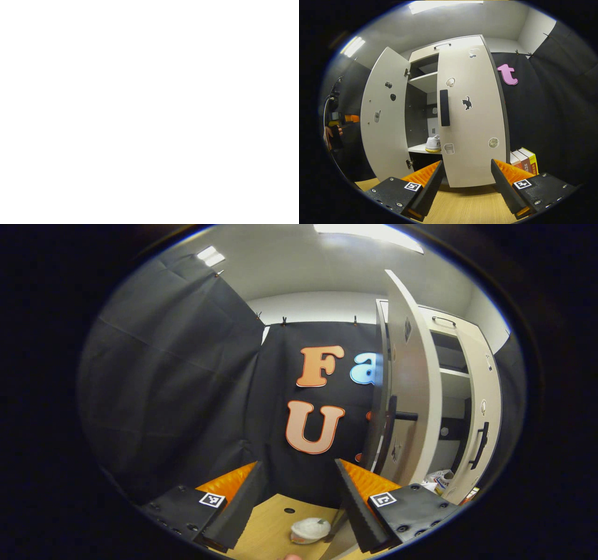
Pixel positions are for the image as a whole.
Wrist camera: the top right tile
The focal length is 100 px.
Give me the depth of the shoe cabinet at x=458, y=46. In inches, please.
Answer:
It's about 19.6 inches away.
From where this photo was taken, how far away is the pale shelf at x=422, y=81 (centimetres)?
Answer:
Estimated at 60.4 centimetres.
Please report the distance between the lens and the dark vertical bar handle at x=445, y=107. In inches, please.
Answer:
15.3 inches, roughly.
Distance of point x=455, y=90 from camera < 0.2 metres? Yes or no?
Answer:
no
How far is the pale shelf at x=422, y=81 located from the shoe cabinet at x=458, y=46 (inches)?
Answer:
The distance is about 13.6 inches.
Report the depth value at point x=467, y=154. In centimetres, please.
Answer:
The camera is 36.9 centimetres from point x=467, y=154.
